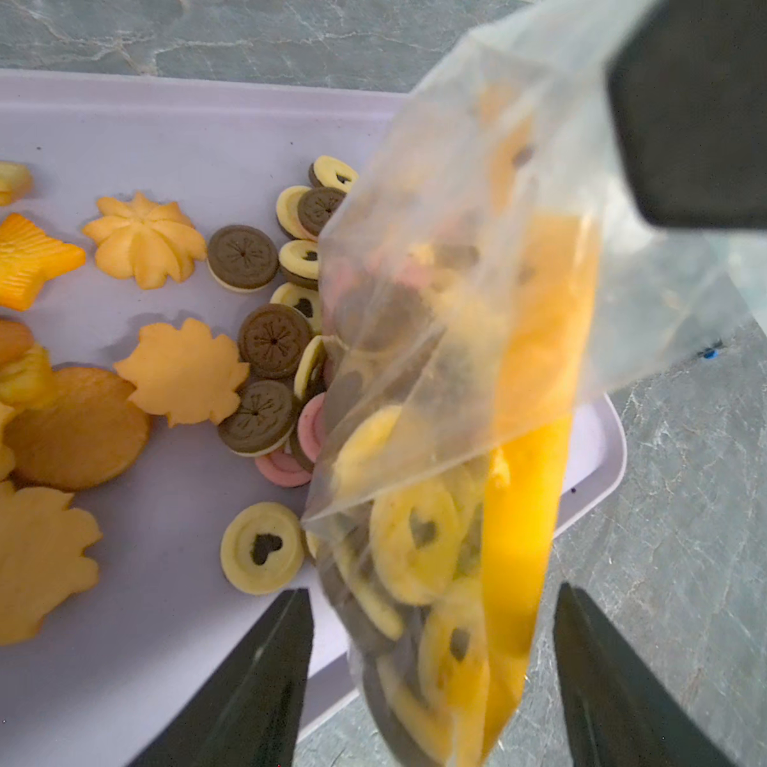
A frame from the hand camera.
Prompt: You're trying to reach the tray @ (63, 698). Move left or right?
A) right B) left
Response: B)

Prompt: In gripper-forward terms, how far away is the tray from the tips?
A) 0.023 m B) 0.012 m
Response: B)

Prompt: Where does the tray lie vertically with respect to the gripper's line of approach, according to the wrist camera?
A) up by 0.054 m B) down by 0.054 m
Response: B)

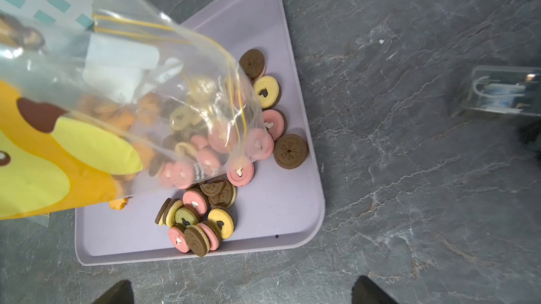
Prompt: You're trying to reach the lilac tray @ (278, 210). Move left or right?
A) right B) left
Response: A)

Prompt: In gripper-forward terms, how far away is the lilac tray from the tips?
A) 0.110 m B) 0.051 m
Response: A)

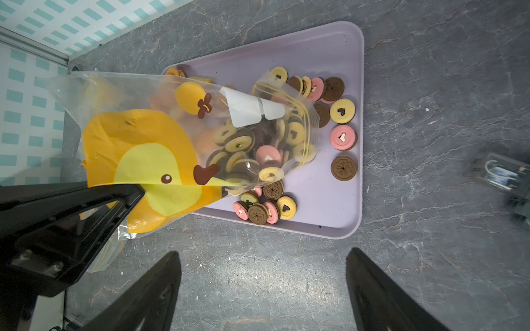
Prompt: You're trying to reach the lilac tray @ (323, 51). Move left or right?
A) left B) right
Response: B)

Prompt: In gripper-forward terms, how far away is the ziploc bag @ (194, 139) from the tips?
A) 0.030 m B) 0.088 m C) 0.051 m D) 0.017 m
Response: B)

